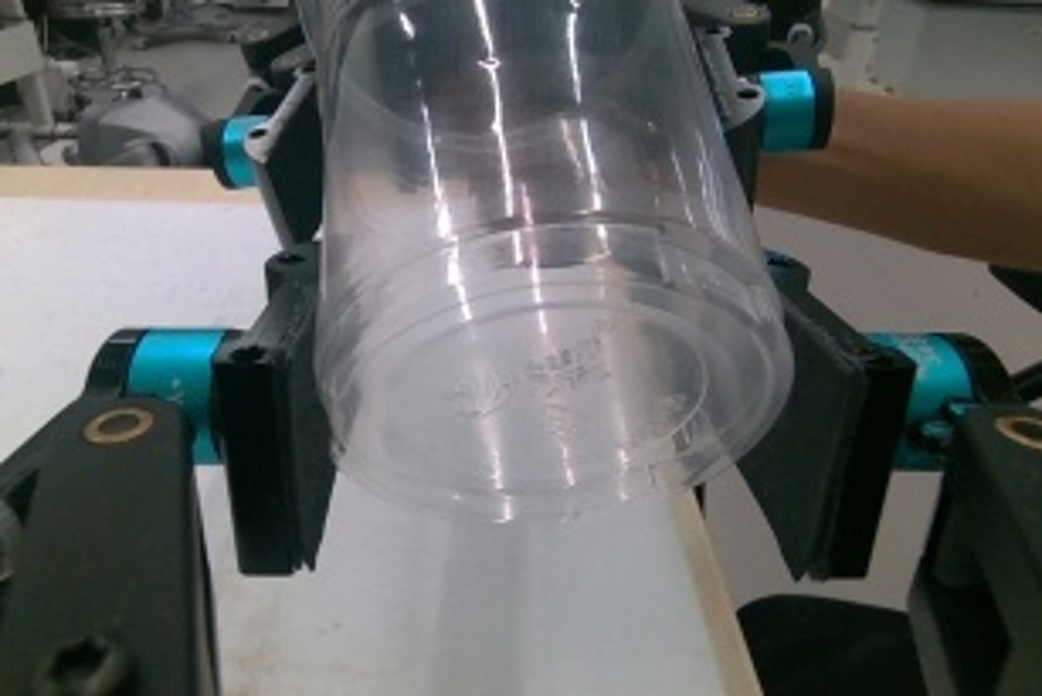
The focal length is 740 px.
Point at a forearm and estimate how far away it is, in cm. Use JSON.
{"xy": [1033, 185], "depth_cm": 28.7}
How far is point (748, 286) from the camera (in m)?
0.08
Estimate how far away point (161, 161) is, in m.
1.89
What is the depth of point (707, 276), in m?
0.08
